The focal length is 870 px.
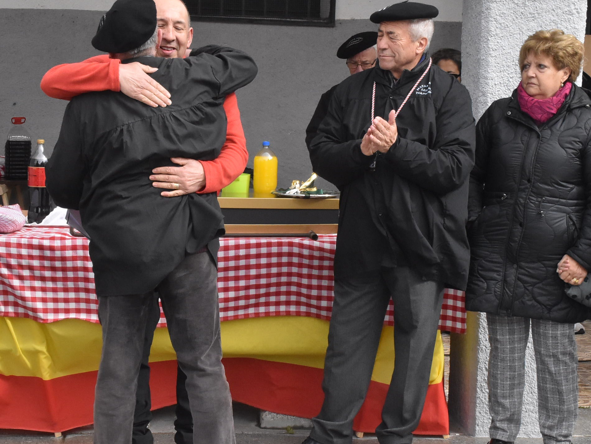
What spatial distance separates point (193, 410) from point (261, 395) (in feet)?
3.55

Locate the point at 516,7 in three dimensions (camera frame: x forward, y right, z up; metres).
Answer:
(3.83, 0.97, 0.94)

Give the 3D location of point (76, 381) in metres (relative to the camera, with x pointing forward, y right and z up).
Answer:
(3.79, -0.95, -0.69)

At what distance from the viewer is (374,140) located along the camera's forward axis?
10.4 feet

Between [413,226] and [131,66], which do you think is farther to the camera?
[413,226]

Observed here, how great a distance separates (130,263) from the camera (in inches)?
110

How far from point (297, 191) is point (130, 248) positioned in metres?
1.72

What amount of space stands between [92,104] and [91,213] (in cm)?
36

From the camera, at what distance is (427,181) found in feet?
10.7

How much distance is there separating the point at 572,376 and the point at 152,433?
5.86 feet

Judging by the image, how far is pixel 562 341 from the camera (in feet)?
11.6

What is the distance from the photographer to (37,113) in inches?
288

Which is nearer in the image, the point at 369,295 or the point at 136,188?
the point at 136,188

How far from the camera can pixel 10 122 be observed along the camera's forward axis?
7.28 m

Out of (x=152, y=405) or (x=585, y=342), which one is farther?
(x=585, y=342)

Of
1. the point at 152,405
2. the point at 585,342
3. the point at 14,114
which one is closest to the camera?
the point at 152,405

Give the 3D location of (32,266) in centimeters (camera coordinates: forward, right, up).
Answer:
(363, -110, -19)

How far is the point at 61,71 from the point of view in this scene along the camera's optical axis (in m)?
2.84

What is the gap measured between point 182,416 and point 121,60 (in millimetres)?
1388

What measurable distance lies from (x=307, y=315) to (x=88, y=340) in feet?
3.14

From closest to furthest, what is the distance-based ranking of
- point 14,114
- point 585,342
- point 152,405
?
point 152,405 < point 585,342 < point 14,114

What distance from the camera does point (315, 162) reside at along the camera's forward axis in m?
3.51

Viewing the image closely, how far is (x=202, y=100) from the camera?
9.42 ft
